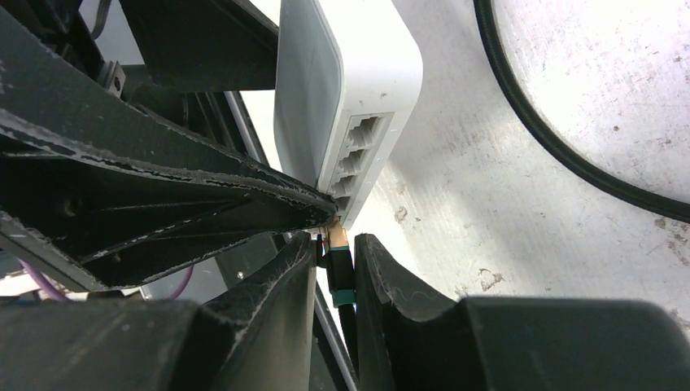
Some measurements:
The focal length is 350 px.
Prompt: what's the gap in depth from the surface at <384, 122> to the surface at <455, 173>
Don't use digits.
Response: eight centimetres

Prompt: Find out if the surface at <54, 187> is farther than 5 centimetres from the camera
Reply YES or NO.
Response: YES

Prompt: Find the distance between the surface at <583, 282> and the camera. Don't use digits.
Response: fifteen centimetres

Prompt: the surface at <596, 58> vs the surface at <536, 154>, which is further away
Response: the surface at <536, 154>

